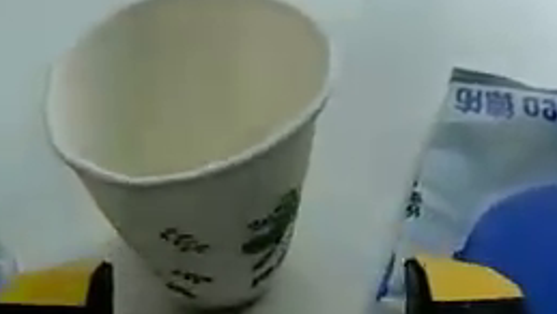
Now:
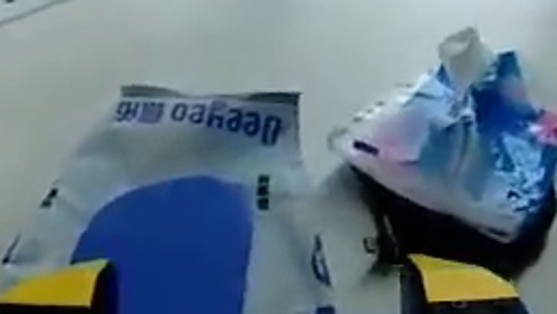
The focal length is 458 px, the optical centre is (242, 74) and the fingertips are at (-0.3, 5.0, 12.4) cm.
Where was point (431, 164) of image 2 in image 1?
out of view
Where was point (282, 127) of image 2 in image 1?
out of view
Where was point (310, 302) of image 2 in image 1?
out of view
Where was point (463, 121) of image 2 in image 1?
out of view
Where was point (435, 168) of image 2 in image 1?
out of view
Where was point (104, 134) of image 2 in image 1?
[453, 126]
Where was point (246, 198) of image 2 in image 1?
out of view
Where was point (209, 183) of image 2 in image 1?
out of view
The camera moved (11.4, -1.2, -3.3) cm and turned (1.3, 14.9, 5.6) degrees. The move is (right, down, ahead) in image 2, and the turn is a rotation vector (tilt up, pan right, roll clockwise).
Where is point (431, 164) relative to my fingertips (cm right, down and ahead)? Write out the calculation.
In image 1: out of view, so can't triangulate
Estimated depth ≈ 17.9 cm
Right of the camera ≈ 8.0 cm
Down from the camera ≈ 3.8 cm
Offset = (right, down, depth) - fingertips = (8.0, 3.8, 17.9) - (-0.3, 5.0, 12.4) = (8.3, -1.2, 5.5) cm
Between the fingers? no
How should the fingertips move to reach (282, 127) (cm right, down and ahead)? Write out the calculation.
In image 1: out of view, so can't triangulate
Estimated depth ≈ 23.7 cm
Right of the camera = (x - centre x) × depth / focal length = (282 - 242) × 23.7 / 458 = 2.1 cm
Down from the camera = (y - centre y) × depth / focal length = (127 - 74) × 23.7 / 458 = 2.7 cm
Offset = (right, down, depth) - fingertips = (2.1, 2.7, 23.7) - (-0.3, 5.0, 12.4) = (2.4, -2.3, 11.3) cm
Between the fingers? no
